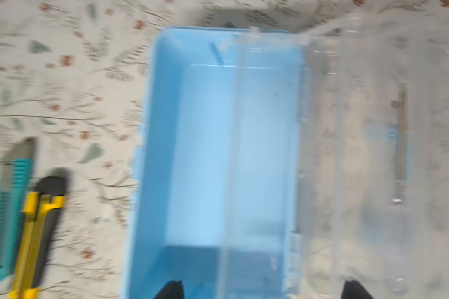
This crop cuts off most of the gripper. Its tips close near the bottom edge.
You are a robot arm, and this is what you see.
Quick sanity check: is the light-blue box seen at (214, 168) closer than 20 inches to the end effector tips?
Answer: Yes.
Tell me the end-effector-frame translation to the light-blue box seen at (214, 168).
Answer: 2.2 inches to the left, then 3.2 inches down, then 8.5 inches forward.
